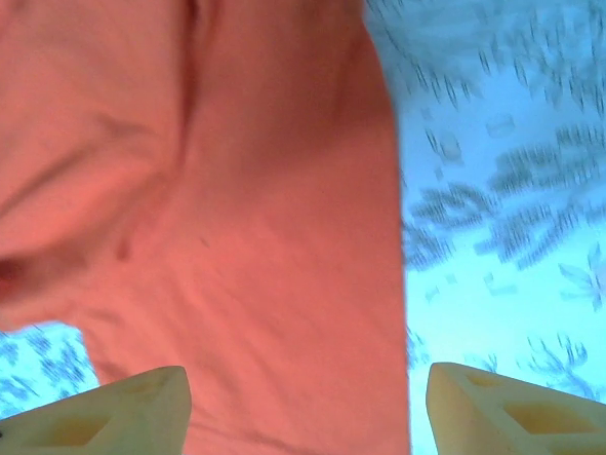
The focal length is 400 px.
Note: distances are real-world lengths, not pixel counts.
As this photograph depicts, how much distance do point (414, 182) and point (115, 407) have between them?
11.4cm

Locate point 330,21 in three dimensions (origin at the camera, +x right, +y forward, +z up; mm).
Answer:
(10, 142, 74)

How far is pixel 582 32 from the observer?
0.118m

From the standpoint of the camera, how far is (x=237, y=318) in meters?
0.181

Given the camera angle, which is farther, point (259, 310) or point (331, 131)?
point (259, 310)

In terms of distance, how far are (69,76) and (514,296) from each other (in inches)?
8.43

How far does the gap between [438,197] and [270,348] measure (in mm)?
97

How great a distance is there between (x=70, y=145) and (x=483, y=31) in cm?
18.7

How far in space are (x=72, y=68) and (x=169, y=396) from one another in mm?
173

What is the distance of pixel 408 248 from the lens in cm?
14.8

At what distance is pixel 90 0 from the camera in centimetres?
17.7

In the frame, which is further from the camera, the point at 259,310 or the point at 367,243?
the point at 259,310

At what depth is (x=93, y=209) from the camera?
0.653ft

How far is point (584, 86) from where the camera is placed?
12.1 centimetres

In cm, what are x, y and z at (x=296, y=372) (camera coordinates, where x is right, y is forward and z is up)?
(-0.3, 17.5, -6.3)

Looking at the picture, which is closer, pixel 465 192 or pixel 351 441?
pixel 465 192

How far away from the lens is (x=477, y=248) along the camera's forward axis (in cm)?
14.0

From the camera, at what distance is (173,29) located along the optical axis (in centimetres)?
16.5

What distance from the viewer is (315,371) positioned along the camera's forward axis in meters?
0.172

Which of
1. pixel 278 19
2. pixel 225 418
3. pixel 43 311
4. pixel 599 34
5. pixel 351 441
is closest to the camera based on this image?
pixel 599 34

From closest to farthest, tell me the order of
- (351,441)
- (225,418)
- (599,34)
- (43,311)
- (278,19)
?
(599,34)
(278,19)
(351,441)
(225,418)
(43,311)

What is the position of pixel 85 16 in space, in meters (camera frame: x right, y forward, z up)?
(-0.098, 0.179, 0.095)
